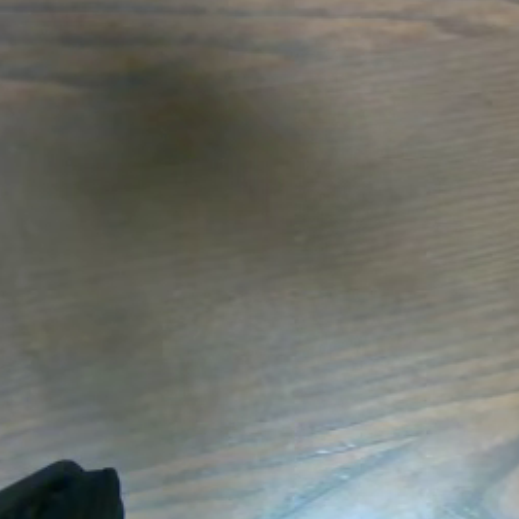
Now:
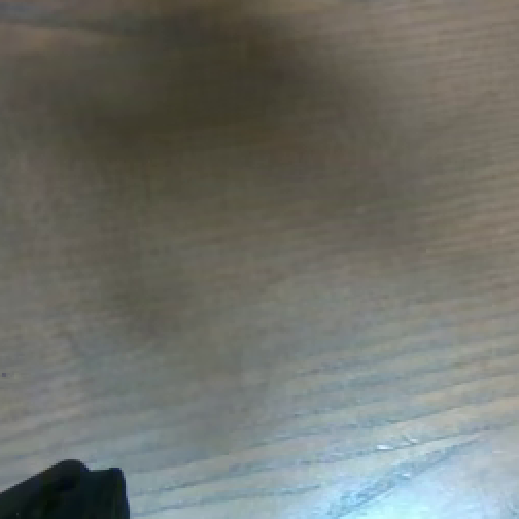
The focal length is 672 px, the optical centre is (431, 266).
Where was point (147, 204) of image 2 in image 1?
[106, 235]
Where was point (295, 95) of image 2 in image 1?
[242, 139]
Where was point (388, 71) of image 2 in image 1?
[325, 117]
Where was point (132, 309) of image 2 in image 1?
[91, 329]
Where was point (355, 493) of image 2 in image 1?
[296, 495]
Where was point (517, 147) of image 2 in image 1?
[442, 182]
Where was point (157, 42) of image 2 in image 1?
[118, 93]
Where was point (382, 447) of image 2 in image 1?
[321, 452]
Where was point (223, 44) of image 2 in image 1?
[177, 95]
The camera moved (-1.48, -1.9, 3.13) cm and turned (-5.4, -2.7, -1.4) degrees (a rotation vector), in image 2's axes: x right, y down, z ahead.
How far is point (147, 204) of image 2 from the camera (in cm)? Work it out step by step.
Match in image 1: (106, 235)
Lens distortion: small
With the camera's turn undone = (106, 235) rotated by (5.4, 2.7, 1.4) degrees = (143, 165)
Shift in y = 165 − 204 = -39 px
Pixels from centre = 165 − 266 = -101 px
Depth = (focal length × move down − pixels from centre × move ahead) / shift = (672 × (-1.9) − (-101) × 3.13) / (-39) = (-1276.8 − (-316.13)) / (-39) = -960.67 / (-39) = 24.6 cm
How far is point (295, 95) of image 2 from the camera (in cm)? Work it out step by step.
Match in image 1: (242, 139)
Lens distortion: small
With the camera's turn undone = (242, 139) rotated by (5.4, 2.7, 1.4) degrees = (276, 70)
Shift in y = 70 − 95 = -25 px
Pixels from centre = 70 − 266 = -196 px
Depth = (focal length × move down − pixels from centre × move ahead) / shift = (672 × (-1.9) − (-196) × 3.13) / (-25) = (-1276.8 − (-613.48)) / (-25) = -663.32 / (-25) = 26.5 cm
